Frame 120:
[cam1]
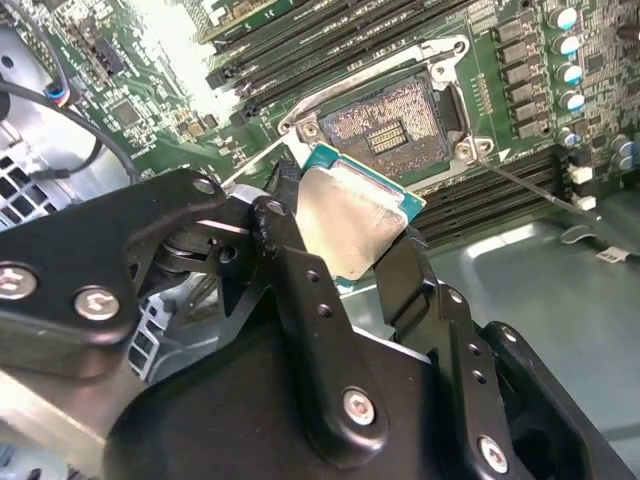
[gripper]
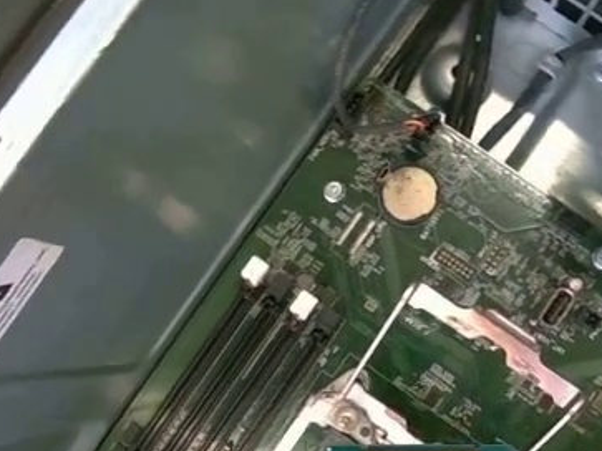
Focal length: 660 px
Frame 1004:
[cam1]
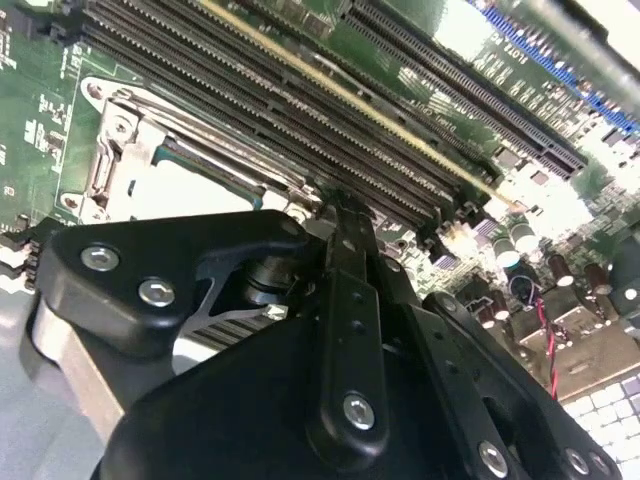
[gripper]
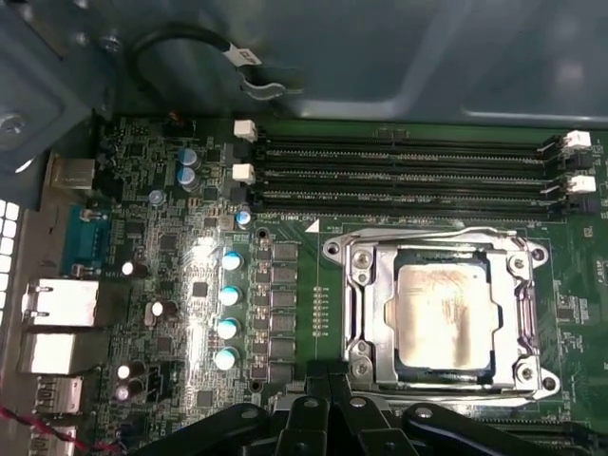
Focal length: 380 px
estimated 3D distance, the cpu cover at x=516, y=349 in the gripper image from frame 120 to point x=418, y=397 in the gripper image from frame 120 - 4 centimeters
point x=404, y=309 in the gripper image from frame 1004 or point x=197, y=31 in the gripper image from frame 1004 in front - point x=197, y=31 in the gripper image from frame 1004
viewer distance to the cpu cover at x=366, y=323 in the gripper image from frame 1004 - 16 centimeters
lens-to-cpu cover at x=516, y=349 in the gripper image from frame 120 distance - 23 centimeters
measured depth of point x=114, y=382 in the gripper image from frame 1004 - 16 centimeters
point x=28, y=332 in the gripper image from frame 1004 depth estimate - 14 centimeters
